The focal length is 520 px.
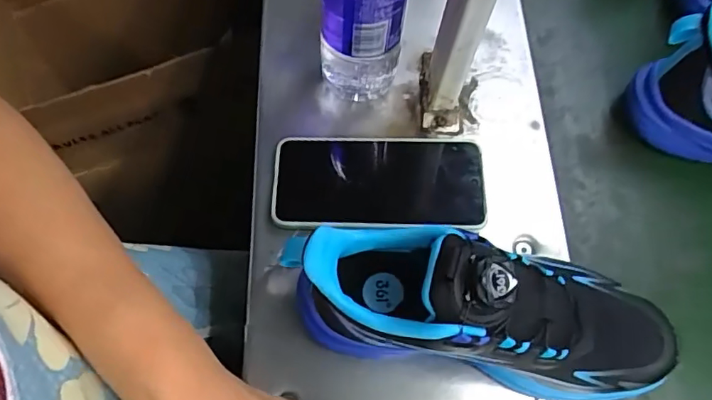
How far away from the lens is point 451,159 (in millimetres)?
413

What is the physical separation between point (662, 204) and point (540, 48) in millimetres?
169

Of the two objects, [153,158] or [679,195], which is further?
[153,158]

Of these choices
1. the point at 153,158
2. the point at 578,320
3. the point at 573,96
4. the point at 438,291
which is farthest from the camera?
the point at 153,158

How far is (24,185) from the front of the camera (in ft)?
0.758

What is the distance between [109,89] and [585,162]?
1.784 ft

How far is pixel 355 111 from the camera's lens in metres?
0.436

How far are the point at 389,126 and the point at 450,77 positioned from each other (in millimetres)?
64

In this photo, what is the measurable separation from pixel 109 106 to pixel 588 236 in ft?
1.882

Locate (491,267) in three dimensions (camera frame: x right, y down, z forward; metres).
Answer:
(0.068, 0.034, 0.268)

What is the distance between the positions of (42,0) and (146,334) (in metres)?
0.920

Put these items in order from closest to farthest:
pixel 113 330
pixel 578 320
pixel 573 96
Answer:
pixel 113 330
pixel 578 320
pixel 573 96

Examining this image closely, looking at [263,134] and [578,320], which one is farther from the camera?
[263,134]

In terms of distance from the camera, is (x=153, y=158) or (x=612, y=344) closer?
(x=612, y=344)

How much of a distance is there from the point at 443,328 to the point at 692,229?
10.35 inches

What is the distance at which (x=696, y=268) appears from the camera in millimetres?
405

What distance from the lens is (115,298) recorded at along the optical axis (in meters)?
0.220

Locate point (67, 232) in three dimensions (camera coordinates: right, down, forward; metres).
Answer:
(-0.132, 0.015, 0.229)

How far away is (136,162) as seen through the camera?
0.766 m

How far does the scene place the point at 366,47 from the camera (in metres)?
0.374

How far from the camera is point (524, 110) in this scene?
44.3cm

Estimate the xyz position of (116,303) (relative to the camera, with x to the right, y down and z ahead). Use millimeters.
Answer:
(-104, 45, 218)

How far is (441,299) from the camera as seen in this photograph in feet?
0.895
